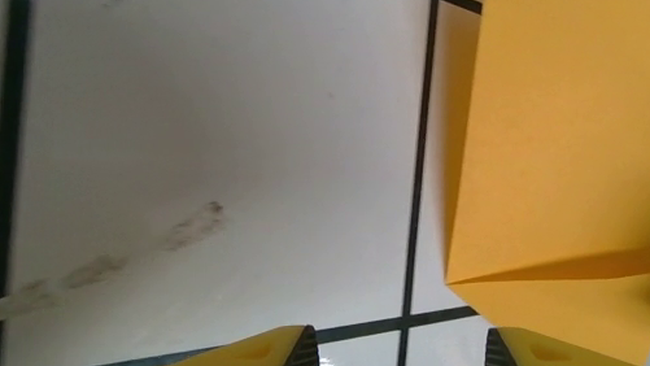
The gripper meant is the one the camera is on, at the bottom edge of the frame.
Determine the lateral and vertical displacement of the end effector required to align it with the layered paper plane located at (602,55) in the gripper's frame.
61 millimeters right, then 33 millimeters up.
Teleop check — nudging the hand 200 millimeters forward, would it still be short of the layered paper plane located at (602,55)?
Nope.
